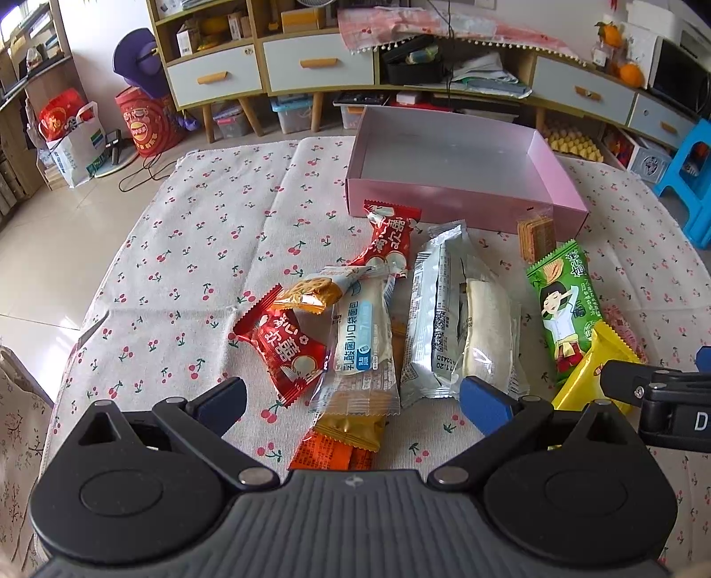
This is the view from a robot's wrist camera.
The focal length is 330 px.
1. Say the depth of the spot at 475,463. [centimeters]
6.3 cm
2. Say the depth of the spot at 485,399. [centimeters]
11.2 cm
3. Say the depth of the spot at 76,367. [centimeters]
23.4 cm
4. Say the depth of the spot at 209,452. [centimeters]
6.6 cm
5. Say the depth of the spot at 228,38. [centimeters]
87.0 cm
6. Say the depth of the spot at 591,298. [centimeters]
19.2 cm
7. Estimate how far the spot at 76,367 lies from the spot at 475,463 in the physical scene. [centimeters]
34.4 cm
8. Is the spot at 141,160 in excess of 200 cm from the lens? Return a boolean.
false
